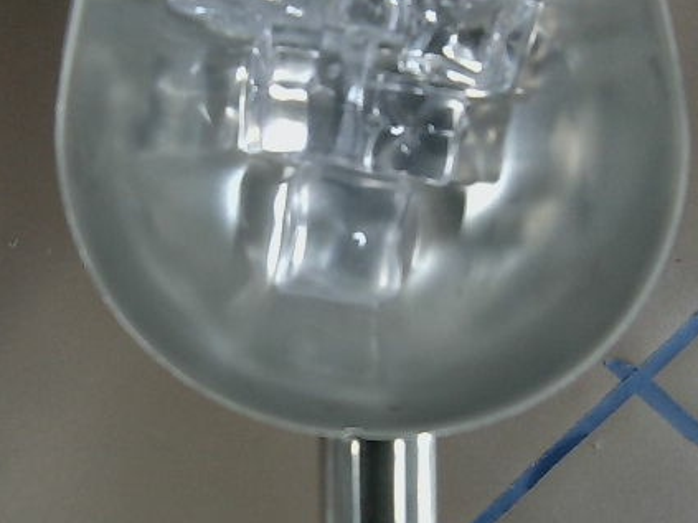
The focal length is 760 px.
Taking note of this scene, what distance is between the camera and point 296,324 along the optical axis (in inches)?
5.33

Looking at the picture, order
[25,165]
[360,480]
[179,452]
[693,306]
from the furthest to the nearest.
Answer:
[693,306] → [179,452] → [25,165] → [360,480]

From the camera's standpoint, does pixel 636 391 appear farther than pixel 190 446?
Yes

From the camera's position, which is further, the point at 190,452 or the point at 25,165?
the point at 190,452

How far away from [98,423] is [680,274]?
270 mm

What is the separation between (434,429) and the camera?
0.113 m

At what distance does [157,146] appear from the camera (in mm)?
145

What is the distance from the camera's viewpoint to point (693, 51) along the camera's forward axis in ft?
1.048

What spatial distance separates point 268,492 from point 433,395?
10.06 inches

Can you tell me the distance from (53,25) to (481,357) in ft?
0.696

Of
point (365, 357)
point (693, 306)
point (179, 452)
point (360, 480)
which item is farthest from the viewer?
point (693, 306)

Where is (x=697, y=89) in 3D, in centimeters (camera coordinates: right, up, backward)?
(14.4, 7.1, -32.6)

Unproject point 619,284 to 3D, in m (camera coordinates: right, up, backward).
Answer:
(0.057, -0.005, -0.166)

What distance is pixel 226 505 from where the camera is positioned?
357mm

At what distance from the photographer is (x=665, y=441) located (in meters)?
0.390

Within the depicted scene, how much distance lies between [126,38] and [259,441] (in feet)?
0.777

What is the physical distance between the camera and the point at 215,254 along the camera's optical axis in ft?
0.463

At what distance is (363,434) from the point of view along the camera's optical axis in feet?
0.359

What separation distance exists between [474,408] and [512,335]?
20 millimetres

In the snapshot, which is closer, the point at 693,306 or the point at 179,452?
the point at 179,452

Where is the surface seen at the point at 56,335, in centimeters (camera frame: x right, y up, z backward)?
(-12.2, -3.1, -31.1)

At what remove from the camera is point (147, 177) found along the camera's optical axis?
14.3 centimetres

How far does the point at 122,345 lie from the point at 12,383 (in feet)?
0.162
